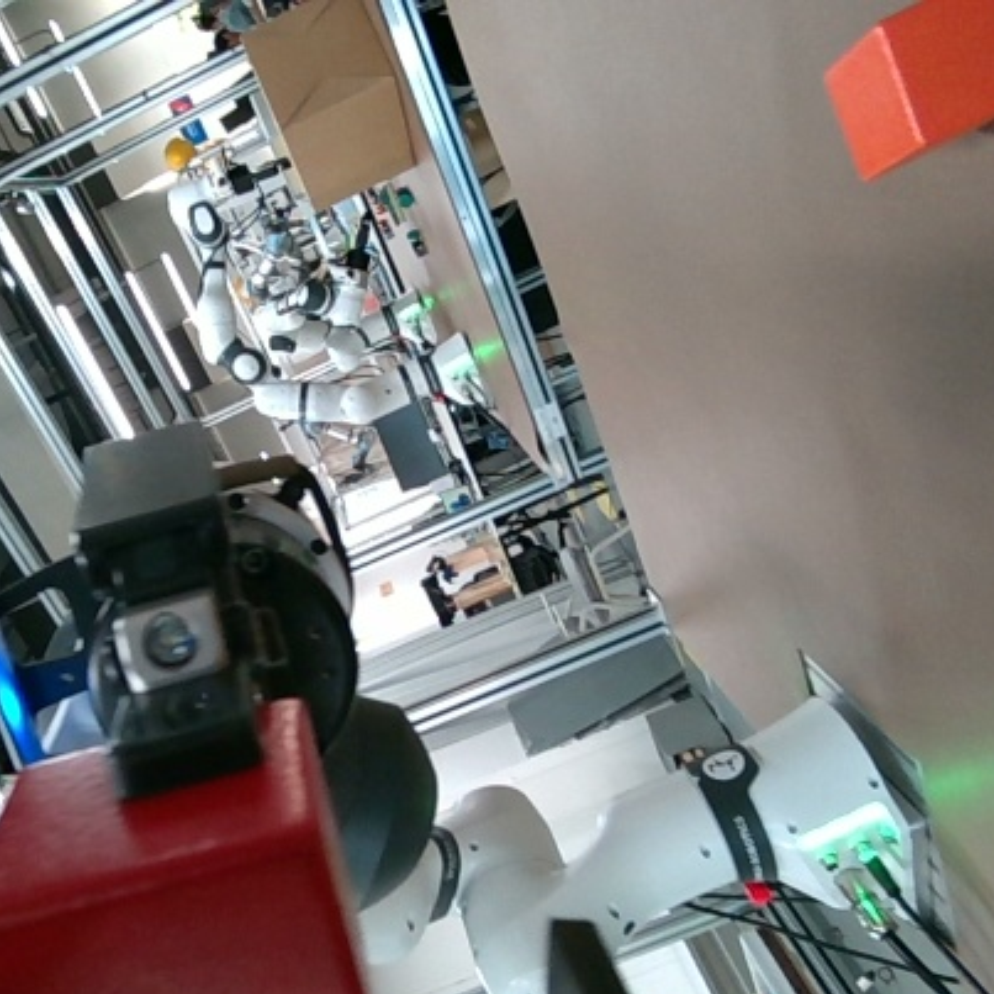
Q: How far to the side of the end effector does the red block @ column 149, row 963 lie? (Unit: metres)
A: About 0.017 metres to the left.
